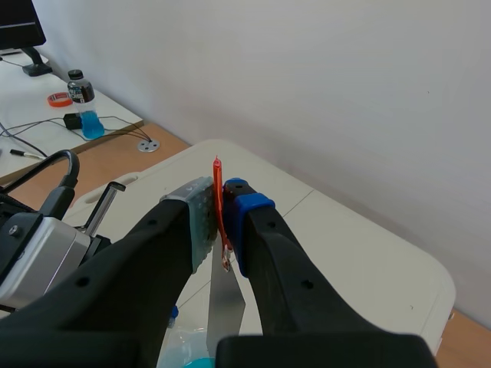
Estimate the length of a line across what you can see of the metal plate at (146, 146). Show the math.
True span ≈ 7.4 cm
Edge pixels: (137, 146), (159, 146)
Span in the image = 159 − 137 = 22 px
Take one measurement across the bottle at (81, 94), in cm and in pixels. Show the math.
True span ≈ 22.5 cm
Edge pixels: (74, 70), (96, 137)
Span in the image = √((96 − 74)² + (137 − 70)²) = 71 px
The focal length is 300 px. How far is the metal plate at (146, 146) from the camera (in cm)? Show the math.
Depth = focal length × true span ÷ span in the image = 300 × 7.4 ÷ 22 = 100.9 cm
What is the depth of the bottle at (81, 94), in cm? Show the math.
Depth = focal length × true span ÷ span in the image = 300 × 22.5 ÷ 71 = 95.1 cm
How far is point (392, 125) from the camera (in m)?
0.57
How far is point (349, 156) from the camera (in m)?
0.67
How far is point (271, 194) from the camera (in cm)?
57.9
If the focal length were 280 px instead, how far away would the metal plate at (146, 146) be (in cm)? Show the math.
Depth = focal length × true span ÷ span in the image = 280 × 7.4 ÷ 22 = 94.2 cm
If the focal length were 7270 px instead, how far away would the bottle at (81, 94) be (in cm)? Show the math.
Depth = focal length × true span ÷ span in the image = 7270 × 22.5 ÷ 71 = 2303.9 cm
